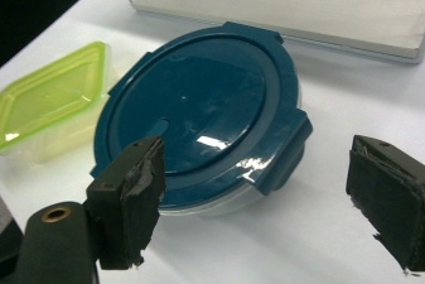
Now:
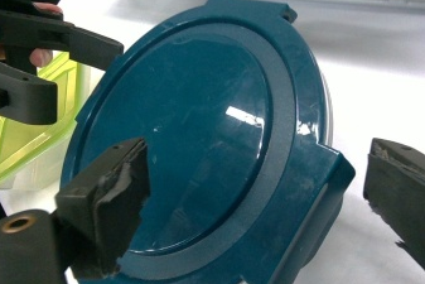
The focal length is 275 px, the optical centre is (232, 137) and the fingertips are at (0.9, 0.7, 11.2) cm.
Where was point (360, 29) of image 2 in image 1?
[320, 62]
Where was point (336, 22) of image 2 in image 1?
[305, 55]
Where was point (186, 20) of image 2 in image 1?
[206, 33]
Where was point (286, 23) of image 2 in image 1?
[279, 44]
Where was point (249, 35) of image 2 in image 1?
[252, 49]
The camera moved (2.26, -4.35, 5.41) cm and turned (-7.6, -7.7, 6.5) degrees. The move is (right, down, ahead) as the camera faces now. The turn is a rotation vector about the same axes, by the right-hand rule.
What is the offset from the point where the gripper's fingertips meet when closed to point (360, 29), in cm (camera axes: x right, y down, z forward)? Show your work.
In image 1: (320, 62)
Lens distortion: small
Without the rotation = (320, 62) rotated by (7.6, 7.7, -6.5) degrees = (356, 3)
Shift in y = 3 - 29 = -26 px
Pixels from centre = 3 - 137 = -134 px
Depth = (focal length · move down - pixels from centre · move ahead) / shift = (275 · (-4.35) - (-134) · 5.41) / (-26) = (-1196.25 - (-724.94)) / (-26) = -471.31 / (-26) = 18.1 cm
Right of the camera = (x - centre x) · depth / focal length = (360 - 232) · 18.1 / 275 = 8.4 cm
Down from the camera = (y - centre y) · depth / focal length = (29 - 137) · 18.1 / 275 = -7.1 cm
Offset = (right, down, depth) - fingertips = (8.4, -7.1, 18.1) - (0.9, 0.7, 11.2) = (7.5, -7.8, 6.9) cm
Between the fingers? no
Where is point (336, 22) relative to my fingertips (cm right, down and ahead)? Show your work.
In image 1: (305, 55)
Lens distortion: small
Without the rotation = (305, 55) rotated by (7.6, 7.7, -6.5) degrees = (338, -2)
Shift in y = -2 - 22 = -24 px
Pixels from centre = -2 - 137 = -139 px
Depth = (focal length · move down - pixels from centre · move ahead) / shift = (275 · (-4.35) - (-139) · 5.41) / (-24) = (-1196.25 - (-751.99)) / (-24) = -444.26 / (-24) = 18.5 cm
Right of the camera = (x - centre x) · depth / focal length = (336 - 232) · 18.5 / 275 = 7.0 cm
Down from the camera = (y - centre y) · depth / focal length = (22 - 137) · 18.5 / 275 = -7.7 cm
Offset = (right, down, depth) - fingertips = (7.0, -7.7, 18.5) - (0.9, 0.7, 11.2) = (6.1, -8.4, 7.3) cm
Between the fingers? no
